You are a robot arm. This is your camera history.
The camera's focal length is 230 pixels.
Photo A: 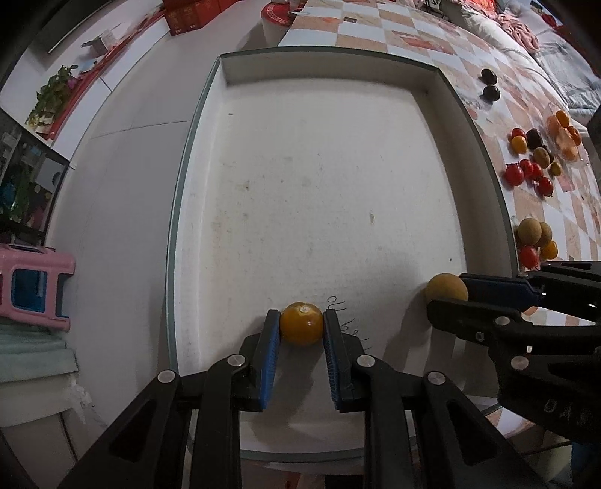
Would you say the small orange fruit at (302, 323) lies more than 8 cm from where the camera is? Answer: Yes.
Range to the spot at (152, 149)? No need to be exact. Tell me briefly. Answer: 16 cm from the camera.
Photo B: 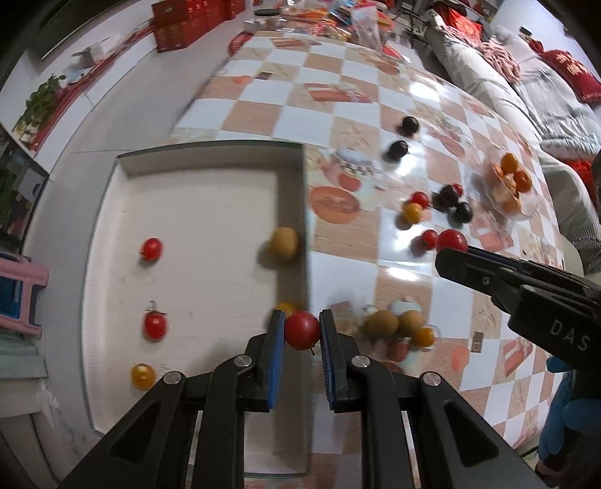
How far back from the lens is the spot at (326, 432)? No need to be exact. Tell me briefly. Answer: Its depth is about 16 cm.
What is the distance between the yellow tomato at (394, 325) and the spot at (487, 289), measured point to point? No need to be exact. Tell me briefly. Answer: Approximately 9 cm.
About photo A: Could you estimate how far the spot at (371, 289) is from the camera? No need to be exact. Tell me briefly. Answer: 13 cm from the camera.
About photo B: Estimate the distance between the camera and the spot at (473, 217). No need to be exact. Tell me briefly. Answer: Roughly 25 cm.
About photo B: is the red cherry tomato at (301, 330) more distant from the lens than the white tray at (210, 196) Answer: No.
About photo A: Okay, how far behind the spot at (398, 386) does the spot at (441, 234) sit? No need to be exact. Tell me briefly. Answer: It's 8 cm deeper.
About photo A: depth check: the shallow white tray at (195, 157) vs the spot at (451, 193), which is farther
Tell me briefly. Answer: The spot at (451, 193) is the more distant one.
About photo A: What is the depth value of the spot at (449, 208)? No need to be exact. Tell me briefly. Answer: The depth is 14 cm.
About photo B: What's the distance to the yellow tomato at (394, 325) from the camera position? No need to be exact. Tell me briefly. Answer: Maybe 18 cm.
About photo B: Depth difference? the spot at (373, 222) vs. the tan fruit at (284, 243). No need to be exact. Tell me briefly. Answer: 4 cm, approximately.
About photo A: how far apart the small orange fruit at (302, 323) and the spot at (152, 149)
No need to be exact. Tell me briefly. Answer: I get 20 cm.
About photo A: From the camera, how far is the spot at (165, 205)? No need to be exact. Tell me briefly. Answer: Close to 15 cm.
